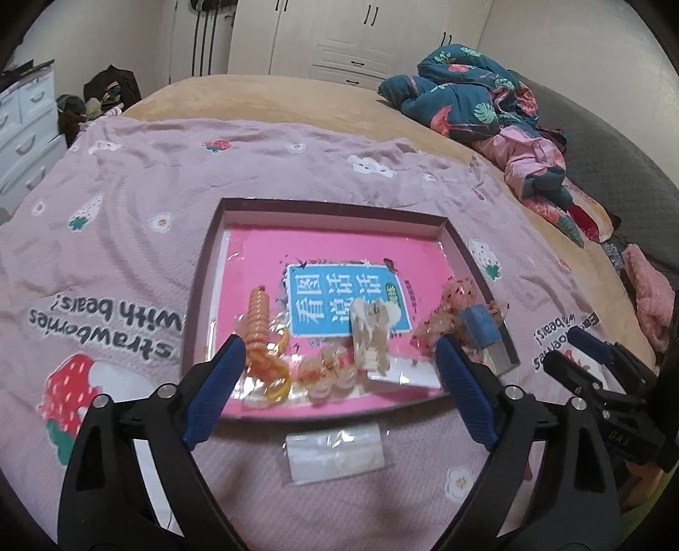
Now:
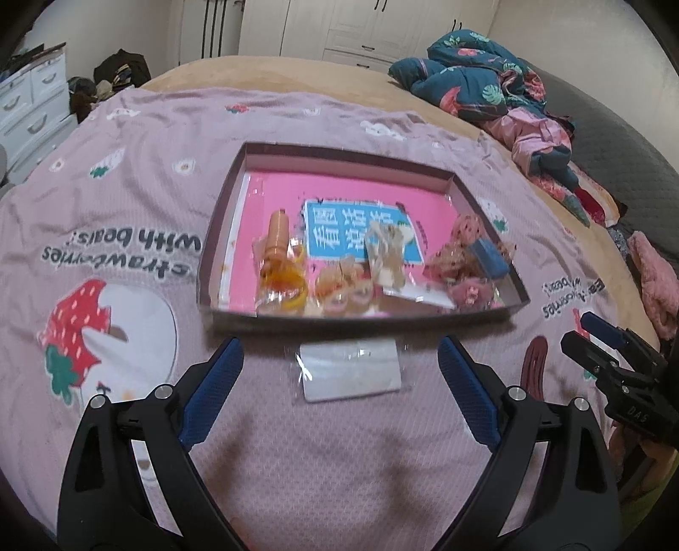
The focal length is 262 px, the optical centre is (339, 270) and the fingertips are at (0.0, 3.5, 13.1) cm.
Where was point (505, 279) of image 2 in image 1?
[496, 343]
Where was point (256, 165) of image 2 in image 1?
[236, 221]
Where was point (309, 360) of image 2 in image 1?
[295, 450]
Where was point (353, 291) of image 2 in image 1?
[336, 380]
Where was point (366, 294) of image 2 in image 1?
[349, 380]
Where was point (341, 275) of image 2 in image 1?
[324, 365]
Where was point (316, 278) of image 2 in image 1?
[299, 363]
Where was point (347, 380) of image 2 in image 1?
[332, 465]
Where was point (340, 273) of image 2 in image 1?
[323, 363]
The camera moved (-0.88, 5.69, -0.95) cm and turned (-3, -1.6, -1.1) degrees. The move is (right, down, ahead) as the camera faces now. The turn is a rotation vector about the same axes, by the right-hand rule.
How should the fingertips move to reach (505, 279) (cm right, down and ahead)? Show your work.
Same point in image 1: (496, 343)
Lens distortion: too large to triangulate
Depth ≈ 25.6 cm
Right of the camera ≈ 19.1 cm
Down from the camera ≈ 1.1 cm
Offset = (right, down, depth) − fingertips = (19.1, 1.1, 25.6) − (0.0, 3.5, 13.1) = (19.1, -2.4, 12.5) cm
Would the fingertips close on that exact spot? no
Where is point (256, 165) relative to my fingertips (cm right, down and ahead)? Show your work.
Same point in image 1: (236, 221)
Lens distortion: too large to triangulate
Depth ≈ 29.8 cm
Right of the camera ≈ -10.3 cm
Down from the camera ≈ -13.1 cm
Offset = (right, down, depth) − fingertips = (-10.3, -13.1, 29.8) − (0.0, 3.5, 13.1) = (-10.3, -16.6, 16.7) cm
Would the fingertips close on that exact spot? no
